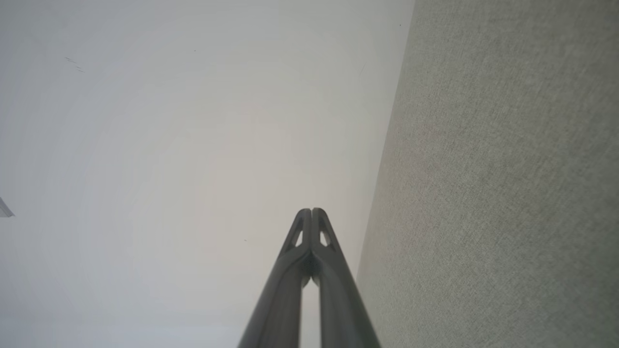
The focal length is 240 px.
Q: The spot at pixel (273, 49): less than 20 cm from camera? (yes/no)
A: no
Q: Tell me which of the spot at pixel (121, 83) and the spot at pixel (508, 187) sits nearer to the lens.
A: spot at pixel (508, 187)
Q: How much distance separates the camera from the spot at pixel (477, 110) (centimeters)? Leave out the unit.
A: 17.1
